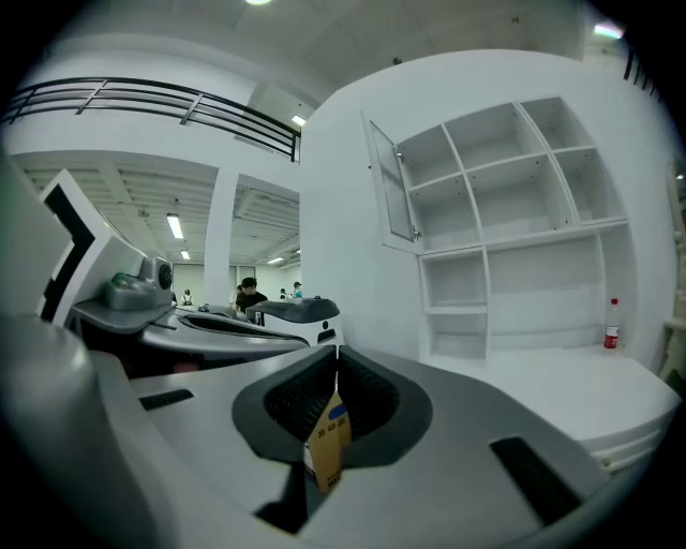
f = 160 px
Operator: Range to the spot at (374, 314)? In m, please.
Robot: 1.089
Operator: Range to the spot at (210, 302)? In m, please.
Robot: 1.120
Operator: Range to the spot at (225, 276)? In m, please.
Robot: 1.238
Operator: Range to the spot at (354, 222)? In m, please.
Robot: 1.265
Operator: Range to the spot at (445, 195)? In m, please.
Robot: 0.728
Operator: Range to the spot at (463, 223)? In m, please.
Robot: 0.728
